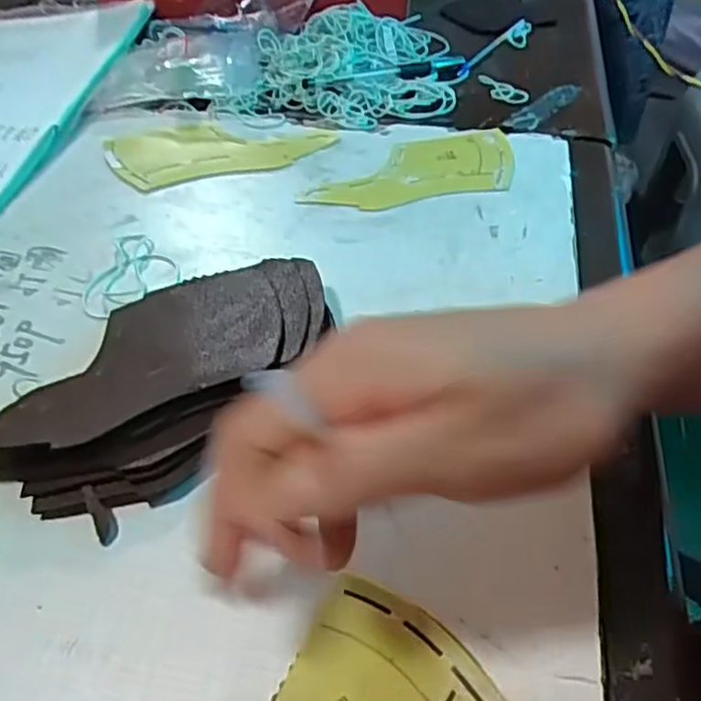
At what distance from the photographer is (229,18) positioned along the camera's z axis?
0.616 metres

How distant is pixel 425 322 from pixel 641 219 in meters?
1.434

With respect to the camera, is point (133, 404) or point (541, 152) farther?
point (541, 152)

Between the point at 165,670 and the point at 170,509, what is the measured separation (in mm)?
65

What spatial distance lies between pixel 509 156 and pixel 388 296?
0.161 m

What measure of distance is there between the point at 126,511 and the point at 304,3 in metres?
0.485

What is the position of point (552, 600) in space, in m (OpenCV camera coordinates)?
(0.074, 0.092, 0.260)

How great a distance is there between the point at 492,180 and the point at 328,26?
23.5 cm

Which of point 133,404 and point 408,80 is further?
point 408,80

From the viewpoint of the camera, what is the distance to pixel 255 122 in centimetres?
52.0

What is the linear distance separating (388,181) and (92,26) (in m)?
0.337

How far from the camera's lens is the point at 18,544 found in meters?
0.285

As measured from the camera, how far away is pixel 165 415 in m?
0.304

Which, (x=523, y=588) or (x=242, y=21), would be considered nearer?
(x=523, y=588)

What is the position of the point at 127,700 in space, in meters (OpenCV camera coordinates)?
(-0.077, 0.121, 0.244)

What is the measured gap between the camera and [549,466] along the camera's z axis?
18.4cm

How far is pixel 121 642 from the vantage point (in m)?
0.258

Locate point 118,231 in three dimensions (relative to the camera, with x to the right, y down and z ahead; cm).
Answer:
(-14.1, -7.2, 42.8)

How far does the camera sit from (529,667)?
0.804ft

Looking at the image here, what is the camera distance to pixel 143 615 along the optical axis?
265 mm

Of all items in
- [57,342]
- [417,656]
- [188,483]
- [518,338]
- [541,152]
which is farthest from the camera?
[541,152]

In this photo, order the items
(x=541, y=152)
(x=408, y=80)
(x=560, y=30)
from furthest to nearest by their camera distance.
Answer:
(x=560, y=30) > (x=408, y=80) > (x=541, y=152)

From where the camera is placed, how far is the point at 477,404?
0.582 feet
